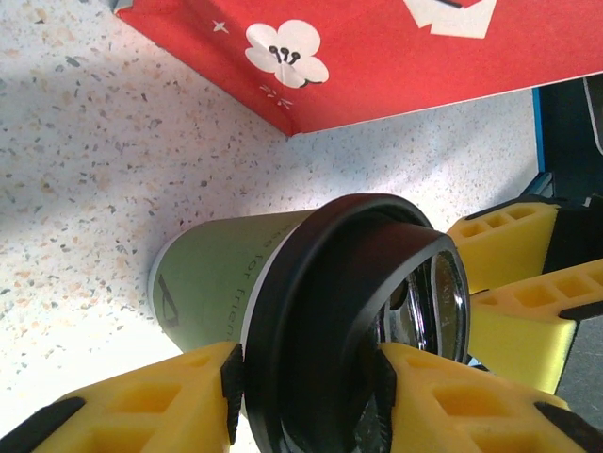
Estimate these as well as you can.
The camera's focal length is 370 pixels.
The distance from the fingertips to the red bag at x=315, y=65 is eleven centimetres.
